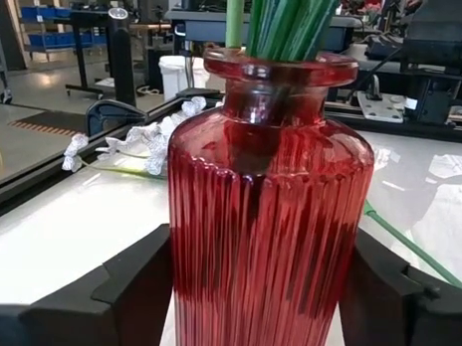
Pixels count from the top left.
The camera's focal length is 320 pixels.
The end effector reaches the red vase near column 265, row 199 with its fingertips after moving 0mm to the right, 29mm up and 34mm back.
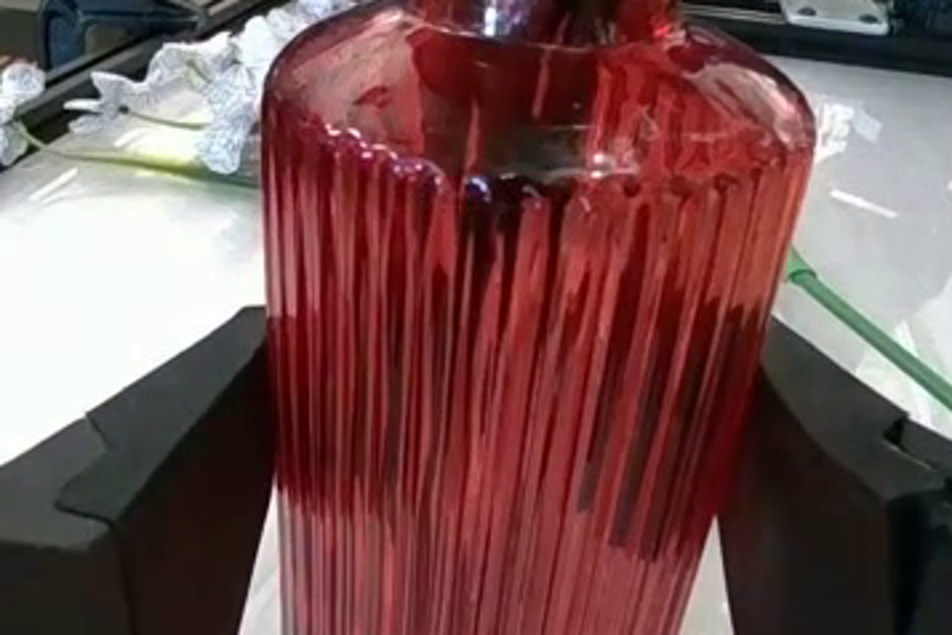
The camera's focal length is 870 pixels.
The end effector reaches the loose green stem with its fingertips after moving 123mm to the right, 61mm down and 91mm forward.
